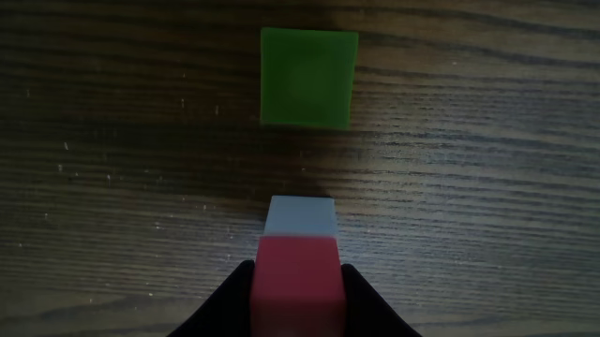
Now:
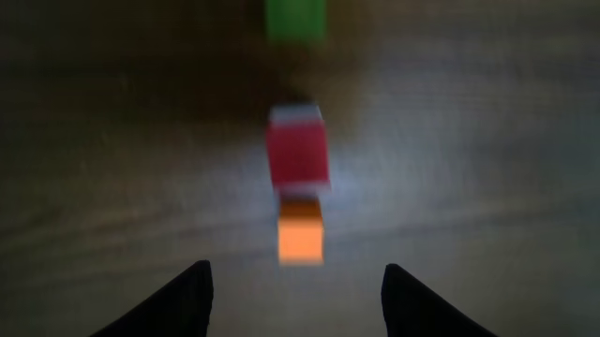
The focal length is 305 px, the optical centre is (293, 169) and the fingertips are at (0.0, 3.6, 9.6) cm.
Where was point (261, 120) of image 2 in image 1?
[263, 205]
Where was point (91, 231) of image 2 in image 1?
[37, 317]
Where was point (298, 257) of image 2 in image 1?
out of view
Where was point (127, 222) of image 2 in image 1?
[78, 309]
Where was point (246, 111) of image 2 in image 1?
[243, 195]
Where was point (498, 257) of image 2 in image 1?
out of view
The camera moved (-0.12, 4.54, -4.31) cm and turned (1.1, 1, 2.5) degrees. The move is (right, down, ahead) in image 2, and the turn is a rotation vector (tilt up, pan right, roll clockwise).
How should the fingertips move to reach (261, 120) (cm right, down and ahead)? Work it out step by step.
In image 1: (263, 205)
Lens distortion: small
Corrected for the turn = (263, 205) rotated by (-1.1, -1, -2.5) degrees = (259, 212)
Shift in y = 212 - 120 = 92 px
Pixels from centre = 212 - 169 = 43 px
Depth = (focal length × move down - pixels from centre × move ahead) / shift = (305 × 4.54 - 43 × (-4.31)) / 92 = (1384.7 - (-185.33)) / 92 = 1570.03 / 92 = 17.1 cm
Right of the camera = (x - centre x) × depth / focal length = (261 - 293) × 17.1 / 305 = -1.8 cm
Down from the camera = (y - centre y) × depth / focal length = (120 - 169) × 17.1 / 305 = -2.7 cm
From the fingertips = (right, down, depth) - fingertips = (-1.8, -2.7, 17.1) - (0.0, 3.6, 9.6) = (-1.8, -6.3, 7.5) cm
Between the fingers? no
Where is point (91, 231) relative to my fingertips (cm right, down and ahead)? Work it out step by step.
In image 1: (37, 317)
Lens distortion: small
Corrected for the turn = (37, 317) rotated by (-1.1, -1, -2.5) degrees = (32, 338)
Shift in y = 338 - 231 = 107 px
Pixels from centre = 338 - 169 = 169 px
Depth = (focal length × move down - pixels from centre × move ahead) / shift = (305 × 4.54 - 169 × (-4.31)) / 107 = (1384.7 - (-728.39)) / 107 = 2113.09 / 107 = 19.7 cm
Right of the camera ≈ -13.2 cm
Down from the camera ≈ 4.1 cm
From the fingertips = (right, down, depth) - fingertips = (-13.2, 4.1, 19.7) - (0.0, 3.6, 9.6) = (-13.2, 0.5, 10.1) cm
Between the fingers? no
